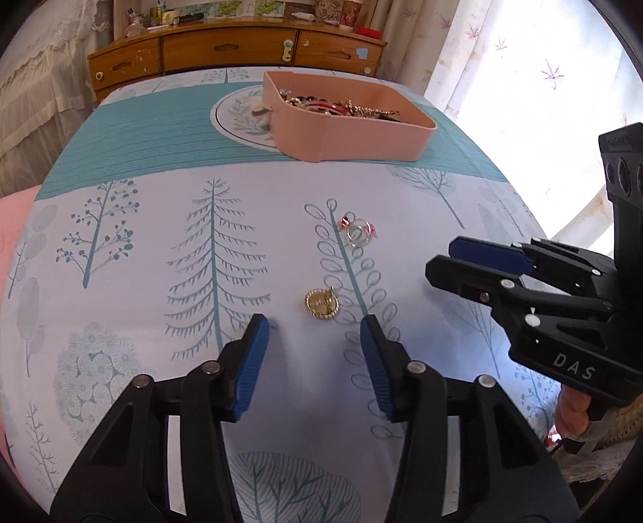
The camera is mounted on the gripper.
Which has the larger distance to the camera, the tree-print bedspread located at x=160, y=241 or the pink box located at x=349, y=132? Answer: pink box
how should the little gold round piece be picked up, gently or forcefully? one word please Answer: gently
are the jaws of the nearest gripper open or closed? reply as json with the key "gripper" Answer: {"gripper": "open"}
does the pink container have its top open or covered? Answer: its top is open, so you can see what's inside.
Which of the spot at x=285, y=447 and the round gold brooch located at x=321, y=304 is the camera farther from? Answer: round gold brooch located at x=321, y=304
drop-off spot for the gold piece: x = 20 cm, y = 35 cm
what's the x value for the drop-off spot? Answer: the x value is 20 cm.
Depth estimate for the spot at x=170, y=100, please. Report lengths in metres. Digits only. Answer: 0.256
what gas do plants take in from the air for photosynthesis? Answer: carbon dioxide
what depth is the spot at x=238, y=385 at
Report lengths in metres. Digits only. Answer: 0.069
